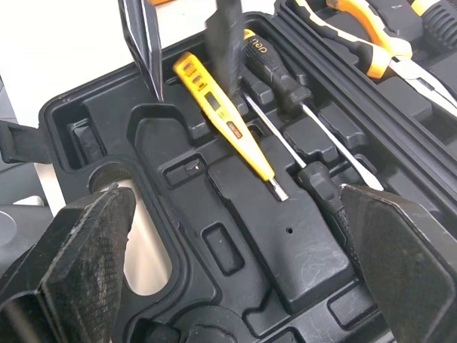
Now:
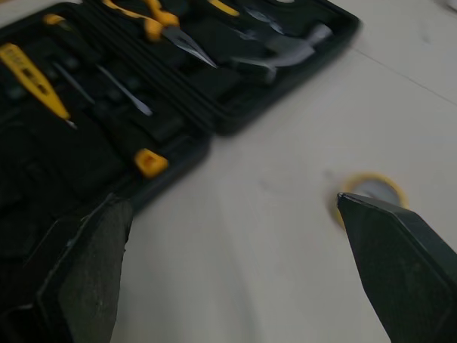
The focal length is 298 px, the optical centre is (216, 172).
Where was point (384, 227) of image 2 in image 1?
on the gripper
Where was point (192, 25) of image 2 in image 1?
[434, 59]
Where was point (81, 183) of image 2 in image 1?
[299, 291]
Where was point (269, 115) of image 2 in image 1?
out of view
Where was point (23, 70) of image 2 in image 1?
[206, 97]
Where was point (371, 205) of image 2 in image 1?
on the gripper
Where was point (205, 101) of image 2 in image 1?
out of view
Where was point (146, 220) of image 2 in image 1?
out of view
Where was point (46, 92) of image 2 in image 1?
[238, 134]
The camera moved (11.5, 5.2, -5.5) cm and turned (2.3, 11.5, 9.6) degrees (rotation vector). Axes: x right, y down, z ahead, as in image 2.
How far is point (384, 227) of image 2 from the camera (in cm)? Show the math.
Same point in image 1: it moves with the camera, so can't triangulate
Depth by eye ≈ 7.4 cm
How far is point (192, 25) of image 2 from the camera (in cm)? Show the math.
Same point in image 1: (434, 59)
Lens distortion: small
With the camera's turn undone = (434, 59) rotated by (-2.3, -11.5, -9.6) degrees = (333, 58)
Shift in x = 333 − 192 = 141 px
Pixels from centre = 333 − 216 = 117 px
Depth = (focal length × move right − pixels from centre × move ahead) ÷ shift = (298 × 11.5 − 117 × (-5.5)) ÷ 141 = (3427 − (-643.5)) ÷ 141 = 4070.5 ÷ 141 = 28.9 cm
